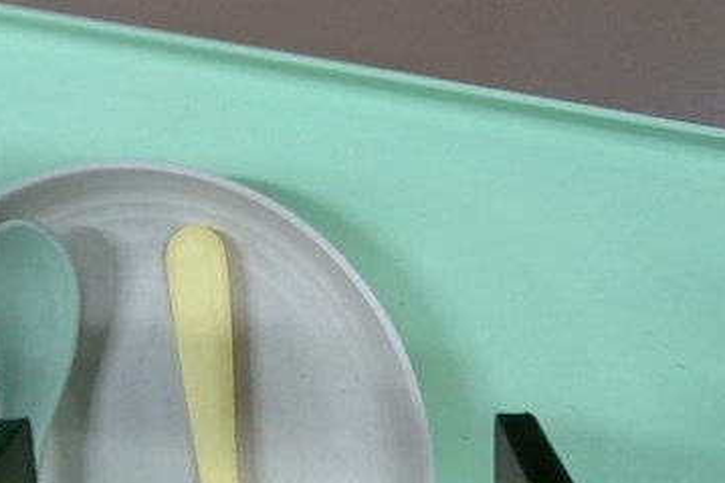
Left or right of the gripper: the grey-green spoon at 31,316? Answer in a sentence.
Relative to my fingers, the grey-green spoon at 31,316 is on my left.
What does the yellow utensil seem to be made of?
It seems to be made of plastic.
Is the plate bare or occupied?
Occupied
In this picture, how far from the camera is the light-green tray at 637,265? Answer in a sentence.
The light-green tray at 637,265 lies at roughly 0.259 m from the camera.
Along the approach direction, how far is the small beige plate at 344,457 past the fingertips? Answer in a sentence.
Moving straight along its axis, the tool tip reaches the level of the small beige plate at 344,457 after 0.093 m.
Is the gripper pointing at the light-green tray at 637,265 tightly enough, meaning within 0.05 m? Yes or no?
No.
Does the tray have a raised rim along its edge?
Yes, a raised rim runs along the tray's edge.
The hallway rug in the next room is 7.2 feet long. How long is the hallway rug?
7.2 feet
